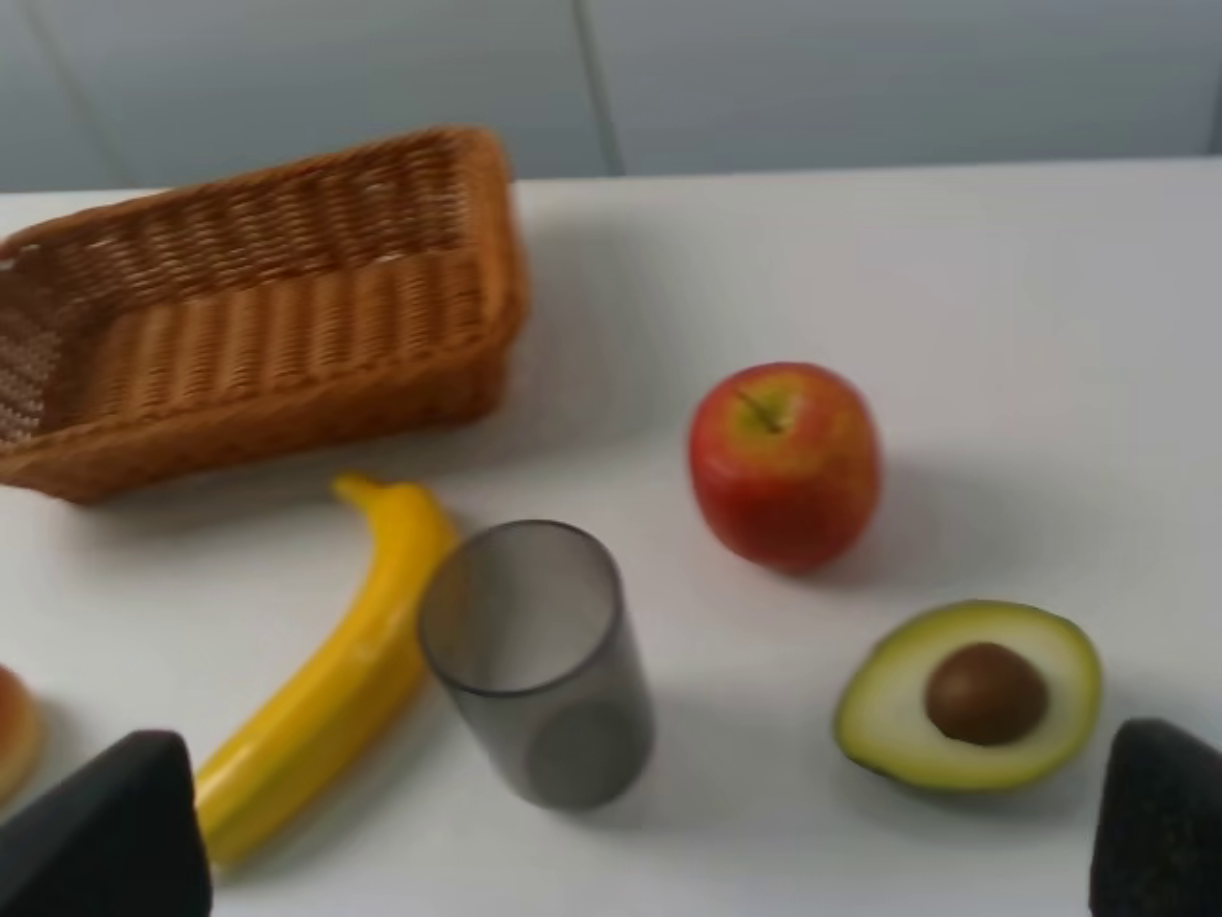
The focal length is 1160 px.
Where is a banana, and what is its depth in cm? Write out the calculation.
Location: (346, 671)
Edge pixels: (251, 850), (423, 490)
Size in pixels = sqrt((423 - 251)^2 + (850 - 490)^2) = 399 px
Real size: about 16.3 cm
Distance from the camera = focal length * real size / size in pixels = 1160 * 16.3 / 399 = 47.4 cm
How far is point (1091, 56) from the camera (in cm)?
70.5
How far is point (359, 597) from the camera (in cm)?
47.8
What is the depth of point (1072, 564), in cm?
47.2
